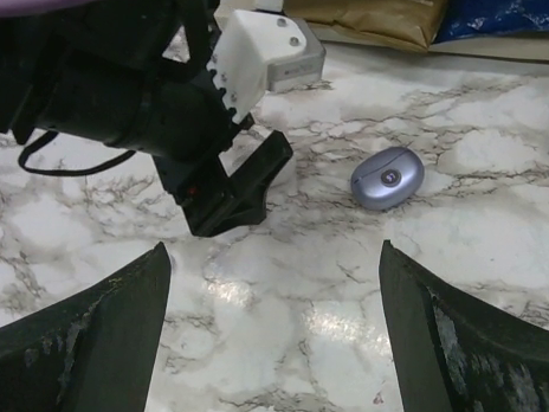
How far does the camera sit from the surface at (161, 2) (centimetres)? It's about 23.3 cm away.
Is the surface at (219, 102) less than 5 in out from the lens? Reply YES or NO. NO.
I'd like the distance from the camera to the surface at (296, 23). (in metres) 0.297 m.
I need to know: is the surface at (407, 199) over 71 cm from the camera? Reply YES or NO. NO.
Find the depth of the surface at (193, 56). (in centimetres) 28.4 cm, roughly.
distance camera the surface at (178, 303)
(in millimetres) Around 429 mm.
